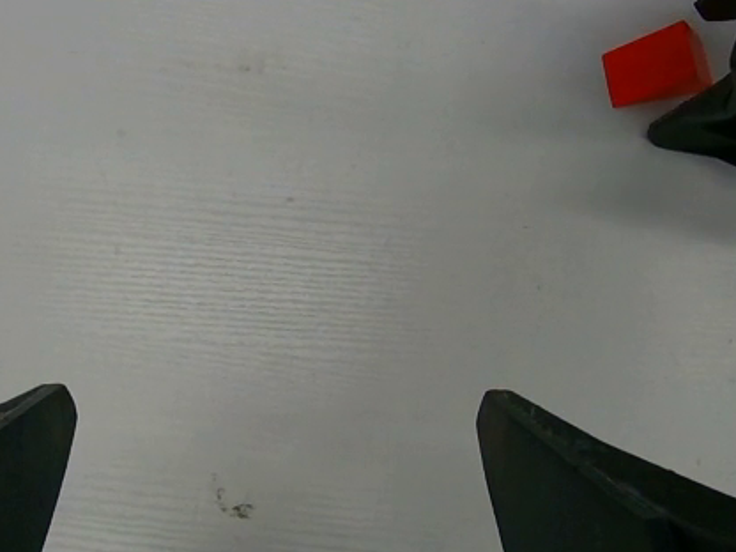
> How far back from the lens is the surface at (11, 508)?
11.1 centimetres
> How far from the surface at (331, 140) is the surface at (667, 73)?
14.4 centimetres
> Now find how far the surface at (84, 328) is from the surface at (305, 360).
9.2 centimetres
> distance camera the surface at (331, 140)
30.0 centimetres
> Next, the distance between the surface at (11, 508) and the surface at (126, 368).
16.6 centimetres
